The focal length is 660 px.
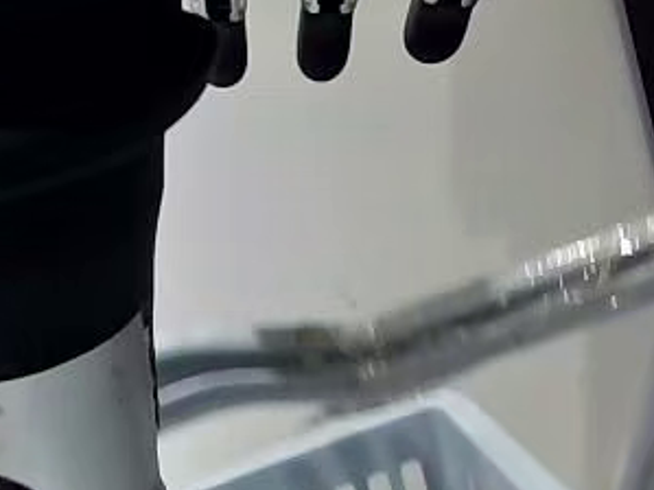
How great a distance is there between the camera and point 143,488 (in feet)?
0.308

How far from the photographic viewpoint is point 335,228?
63.7 cm

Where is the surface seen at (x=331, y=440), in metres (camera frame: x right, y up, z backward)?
(0.001, -0.089, -0.309)

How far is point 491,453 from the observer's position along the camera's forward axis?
28.1 cm

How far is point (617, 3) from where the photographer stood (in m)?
0.733

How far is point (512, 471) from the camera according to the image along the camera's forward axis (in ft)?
0.882

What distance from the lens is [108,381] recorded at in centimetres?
7.8

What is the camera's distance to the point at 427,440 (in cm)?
32.3

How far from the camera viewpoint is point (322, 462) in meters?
0.308

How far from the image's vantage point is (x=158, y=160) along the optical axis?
0.071 meters

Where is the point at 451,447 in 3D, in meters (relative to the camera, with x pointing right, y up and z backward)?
(0.054, -0.091, -0.313)

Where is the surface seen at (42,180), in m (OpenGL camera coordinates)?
(-0.026, 0.006, -0.057)
